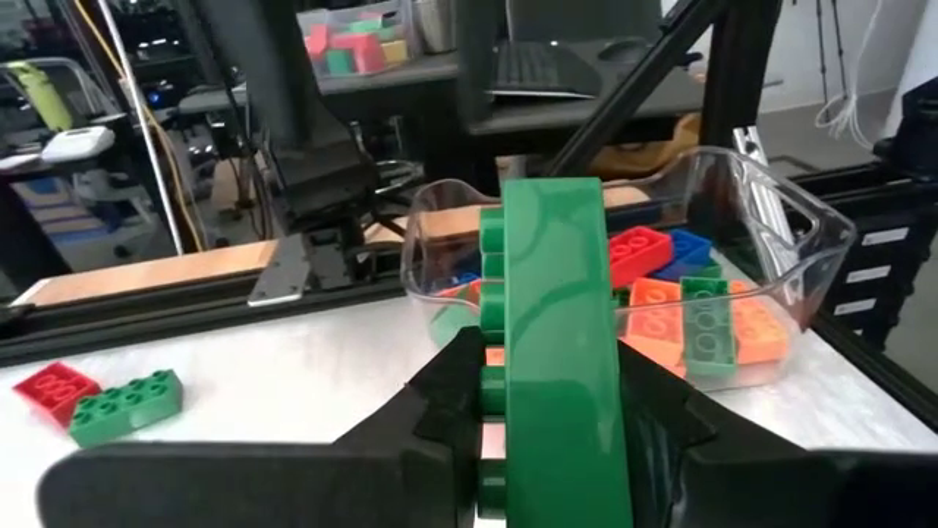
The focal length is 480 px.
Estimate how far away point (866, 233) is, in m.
0.463
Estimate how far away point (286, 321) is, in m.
0.431
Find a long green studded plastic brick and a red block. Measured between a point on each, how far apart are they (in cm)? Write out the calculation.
Long green studded plastic brick: pixel (119, 411), depth ≈ 33.1 cm
Red block: pixel (53, 389), depth ≈ 36.0 cm
Offset in the image plane ≈ 7.3 cm
Depth offset = 36.0 - 33.1 = 2.9 cm
Straight-line distance = √(offset in the image plane² + depth offset²) = √(7.3² + 2.9²) = 7.9 cm
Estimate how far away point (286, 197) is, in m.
0.371
